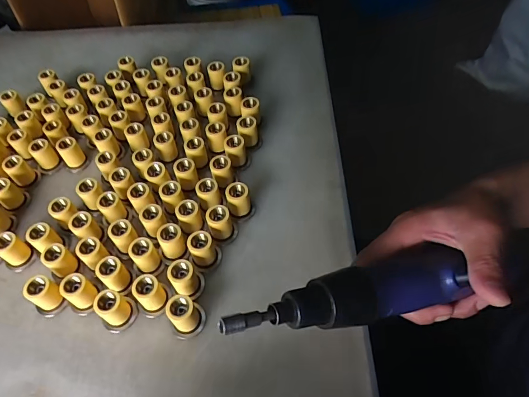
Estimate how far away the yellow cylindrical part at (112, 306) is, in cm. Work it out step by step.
Opposite edges: (98, 293), (128, 322)
Physical span: about 3.5 cm
Span in pixels = sqrt((128 - 98)^2 + (322 - 293)^2) = 42 px
Focal length: about 370 px
Depth = focal length * physical span / span in pixels = 370 * 3.5 / 42 = 30.8 cm
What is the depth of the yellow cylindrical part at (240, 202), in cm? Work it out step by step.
Opposite edges: (238, 181), (238, 217)
Physical span: about 3.5 cm
Span in pixels = 217 - 181 = 36 px
Depth = focal length * physical span / span in pixels = 370 * 3.5 / 36 = 36.0 cm
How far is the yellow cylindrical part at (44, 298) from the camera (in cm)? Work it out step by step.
Opposite edges: (28, 279), (60, 311)
Physical span: about 3.9 cm
Span in pixels = sqrt((60 - 28)^2 + (311 - 279)^2) = 45 px
Depth = focal length * physical span / span in pixels = 370 * 3.9 / 45 = 32.1 cm
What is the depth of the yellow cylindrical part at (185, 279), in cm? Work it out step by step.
Opposite edges: (183, 259), (183, 295)
Physical span: about 3.1 cm
Span in pixels = 295 - 259 = 36 px
Depth = focal length * physical span / span in pixels = 370 * 3.1 / 36 = 31.9 cm
